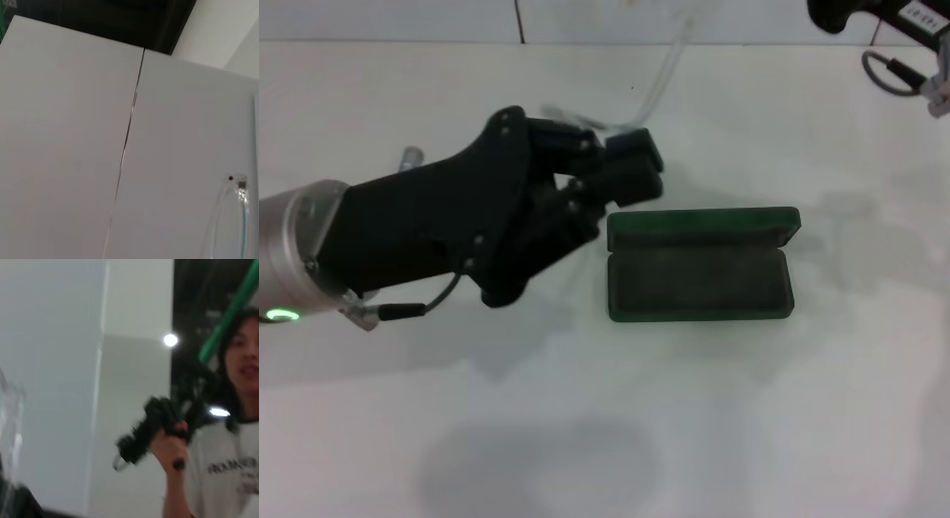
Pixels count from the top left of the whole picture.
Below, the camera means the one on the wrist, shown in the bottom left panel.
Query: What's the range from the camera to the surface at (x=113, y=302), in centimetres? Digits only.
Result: 212.3
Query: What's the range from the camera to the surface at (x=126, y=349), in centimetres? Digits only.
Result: 203.7
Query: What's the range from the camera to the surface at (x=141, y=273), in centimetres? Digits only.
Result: 220.4
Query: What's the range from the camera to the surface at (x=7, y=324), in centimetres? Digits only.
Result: 91.0
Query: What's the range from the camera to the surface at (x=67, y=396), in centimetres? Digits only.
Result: 87.6
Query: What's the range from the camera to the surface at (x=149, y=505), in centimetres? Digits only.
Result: 179.4
